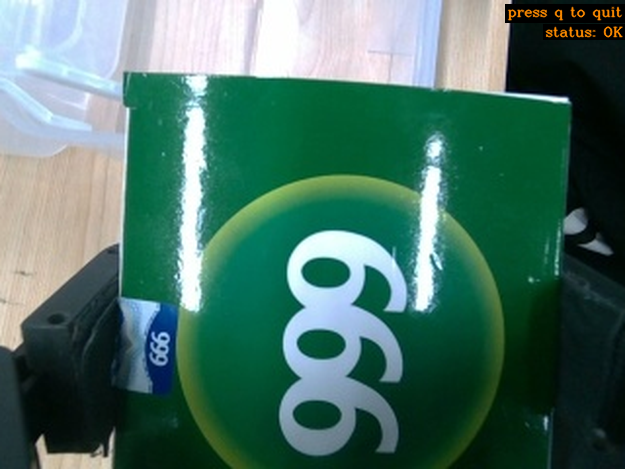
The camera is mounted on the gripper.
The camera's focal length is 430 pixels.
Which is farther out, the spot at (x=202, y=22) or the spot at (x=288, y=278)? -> The spot at (x=202, y=22)
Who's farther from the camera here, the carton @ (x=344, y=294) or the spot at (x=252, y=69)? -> The spot at (x=252, y=69)
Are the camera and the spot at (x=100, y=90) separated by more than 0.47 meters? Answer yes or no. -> No
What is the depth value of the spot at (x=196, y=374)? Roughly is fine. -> 0.07 meters
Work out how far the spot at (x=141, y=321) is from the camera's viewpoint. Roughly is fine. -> 0.07 meters
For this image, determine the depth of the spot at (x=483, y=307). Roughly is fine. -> 0.08 meters
